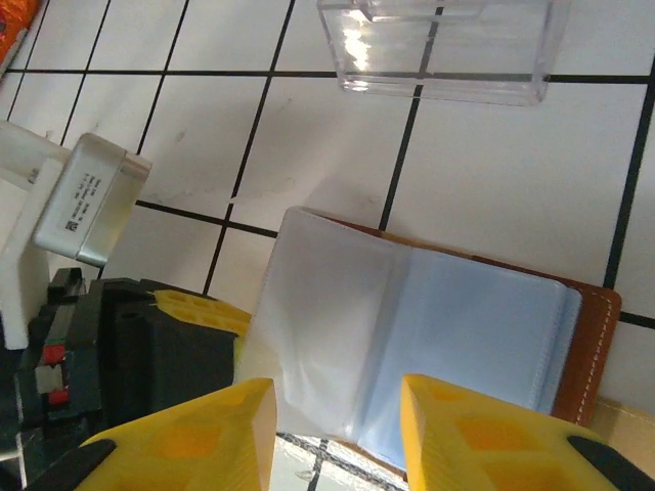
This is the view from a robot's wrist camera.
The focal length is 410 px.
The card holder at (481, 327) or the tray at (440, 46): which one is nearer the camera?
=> The card holder
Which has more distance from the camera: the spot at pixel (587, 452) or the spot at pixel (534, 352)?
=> The spot at pixel (534, 352)
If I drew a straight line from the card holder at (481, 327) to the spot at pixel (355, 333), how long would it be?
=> 57 mm
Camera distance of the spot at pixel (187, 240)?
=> 261 mm
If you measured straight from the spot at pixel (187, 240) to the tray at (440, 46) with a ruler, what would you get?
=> 187 mm
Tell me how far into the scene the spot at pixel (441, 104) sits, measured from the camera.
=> 205 mm
